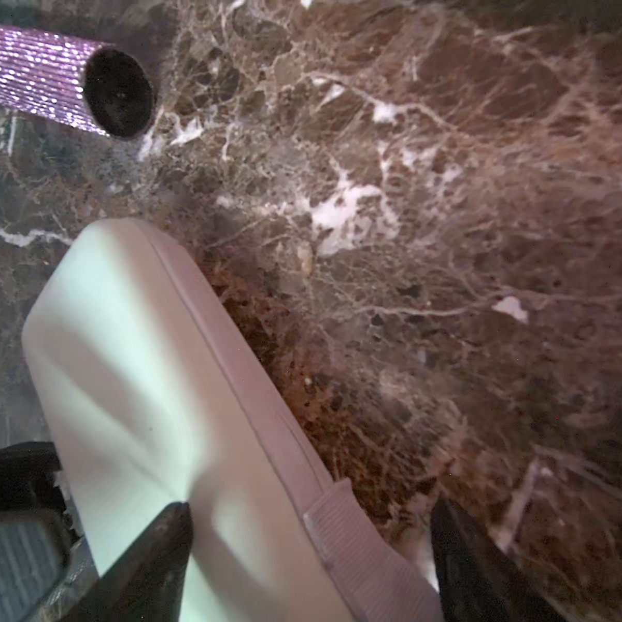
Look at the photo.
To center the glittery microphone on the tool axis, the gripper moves 15 cm left and 11 cm up.
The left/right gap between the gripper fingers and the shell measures 6 cm left.
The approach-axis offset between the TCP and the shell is 3 cm.
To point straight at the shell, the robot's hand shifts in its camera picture up.
